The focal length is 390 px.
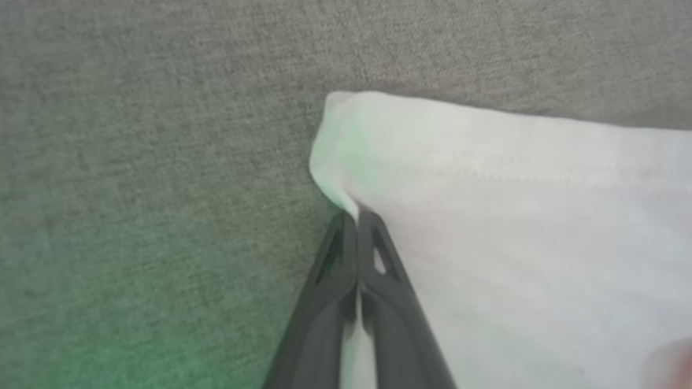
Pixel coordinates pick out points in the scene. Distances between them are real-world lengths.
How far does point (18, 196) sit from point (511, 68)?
0.431 ft

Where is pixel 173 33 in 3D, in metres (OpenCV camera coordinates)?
(-0.041, -0.039, 0.090)

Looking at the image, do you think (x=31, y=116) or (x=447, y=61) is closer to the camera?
(x=31, y=116)

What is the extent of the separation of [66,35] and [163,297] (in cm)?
6.3

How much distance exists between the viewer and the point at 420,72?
107mm

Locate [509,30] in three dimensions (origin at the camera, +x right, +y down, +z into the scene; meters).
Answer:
(0.052, -0.052, 0.114)

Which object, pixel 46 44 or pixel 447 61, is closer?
pixel 46 44

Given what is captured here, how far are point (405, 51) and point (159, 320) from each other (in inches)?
3.65

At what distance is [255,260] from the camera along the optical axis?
0.097 meters

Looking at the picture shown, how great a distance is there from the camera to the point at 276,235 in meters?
0.098

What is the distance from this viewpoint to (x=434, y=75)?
10.8cm

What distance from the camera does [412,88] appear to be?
10.7 centimetres

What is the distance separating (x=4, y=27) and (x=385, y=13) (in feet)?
0.297

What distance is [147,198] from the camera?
0.090 m

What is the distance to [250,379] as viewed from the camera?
9.5 cm

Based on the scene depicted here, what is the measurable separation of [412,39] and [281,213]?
6.2 centimetres

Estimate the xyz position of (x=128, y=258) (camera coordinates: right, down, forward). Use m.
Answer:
(-0.049, 0.014, 0.089)

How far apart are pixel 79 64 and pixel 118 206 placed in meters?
0.033

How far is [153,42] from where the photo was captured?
0.291 feet

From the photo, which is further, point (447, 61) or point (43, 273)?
point (447, 61)

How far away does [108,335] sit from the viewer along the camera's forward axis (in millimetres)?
88
